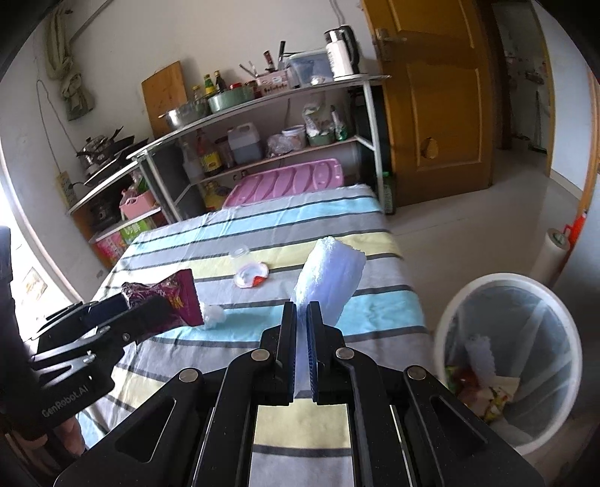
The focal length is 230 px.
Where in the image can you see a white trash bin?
[510, 360]

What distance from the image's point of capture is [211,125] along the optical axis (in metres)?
1.096

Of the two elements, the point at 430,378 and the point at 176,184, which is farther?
the point at 176,184

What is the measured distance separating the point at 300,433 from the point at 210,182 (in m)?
1.353

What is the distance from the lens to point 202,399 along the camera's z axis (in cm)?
6.1

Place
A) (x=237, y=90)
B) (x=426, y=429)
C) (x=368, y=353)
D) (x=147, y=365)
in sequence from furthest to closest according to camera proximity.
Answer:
(x=237, y=90), (x=147, y=365), (x=368, y=353), (x=426, y=429)

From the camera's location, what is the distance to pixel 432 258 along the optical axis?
0.877 meters

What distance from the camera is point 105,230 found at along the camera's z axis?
1.037 meters

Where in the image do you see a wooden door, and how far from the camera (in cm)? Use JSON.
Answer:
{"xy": [439, 94], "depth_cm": 79.8}

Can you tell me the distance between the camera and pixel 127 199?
2.965 ft

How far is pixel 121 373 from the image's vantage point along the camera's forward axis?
203 mm

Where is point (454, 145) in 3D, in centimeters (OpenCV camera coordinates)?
(87.4, -60.0, 97.2)

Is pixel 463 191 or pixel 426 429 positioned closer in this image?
pixel 426 429

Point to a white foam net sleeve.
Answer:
(330, 277)

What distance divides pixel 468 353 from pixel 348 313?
23.9 cm

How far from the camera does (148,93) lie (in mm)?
918

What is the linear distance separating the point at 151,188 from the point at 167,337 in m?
0.915

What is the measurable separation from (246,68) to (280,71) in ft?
0.578

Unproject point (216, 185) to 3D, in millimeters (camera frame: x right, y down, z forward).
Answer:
(-486, -398, 1281)

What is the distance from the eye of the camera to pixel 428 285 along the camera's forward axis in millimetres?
787

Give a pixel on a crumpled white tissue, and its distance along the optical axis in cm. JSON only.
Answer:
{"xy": [214, 315], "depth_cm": 23.2}
